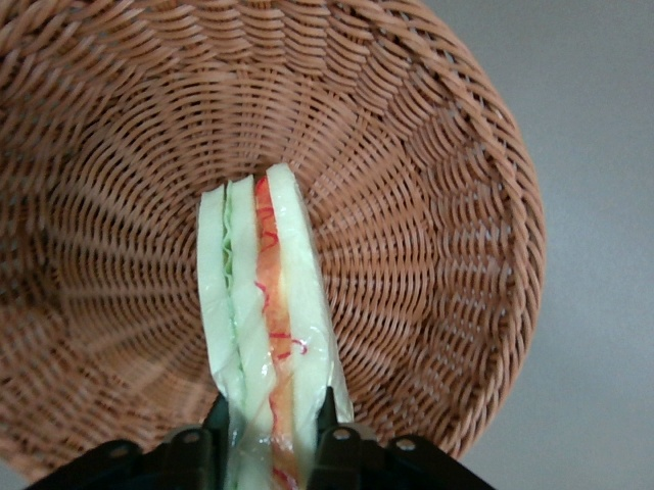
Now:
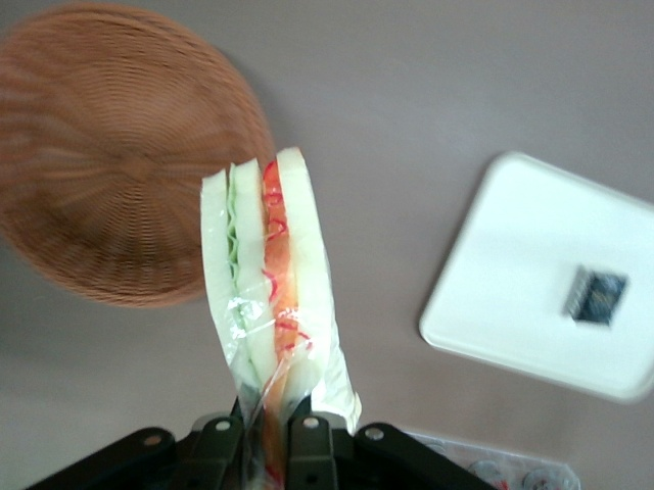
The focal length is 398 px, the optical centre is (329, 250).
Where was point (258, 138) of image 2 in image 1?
[519, 303]
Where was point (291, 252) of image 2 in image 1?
moved
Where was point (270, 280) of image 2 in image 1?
moved
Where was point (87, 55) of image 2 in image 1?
[235, 45]
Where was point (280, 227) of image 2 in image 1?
moved
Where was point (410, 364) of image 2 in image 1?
out of view
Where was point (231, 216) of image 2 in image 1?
moved
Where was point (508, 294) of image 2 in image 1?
out of view
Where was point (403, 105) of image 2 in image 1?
out of view
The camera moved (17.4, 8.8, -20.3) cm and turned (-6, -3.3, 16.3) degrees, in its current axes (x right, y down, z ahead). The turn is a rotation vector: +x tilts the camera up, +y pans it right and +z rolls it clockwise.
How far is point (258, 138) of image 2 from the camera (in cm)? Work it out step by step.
Match in image 1: (519, 303)
Lens distortion: small
With the camera's turn undone = (519, 303) rotated by (6, 3.3, -16.3) degrees = (549, 202)
Disparity in x = 549 - 258 = 291 px
Pixels from centre = 549 - 329 = 220 px
Depth = (focal length · move right - pixels from centre · move ahead) / disparity = (398 · 17.4 - 220 · (-20.3)) / 291 = (6925.2 - (-4466)) / 291 = 11391.2 / 291 = 39.1 cm
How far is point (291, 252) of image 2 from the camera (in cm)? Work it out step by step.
Match in image 1: it moved, so can't triangulate
Estimated depth ≈ 13.6 cm
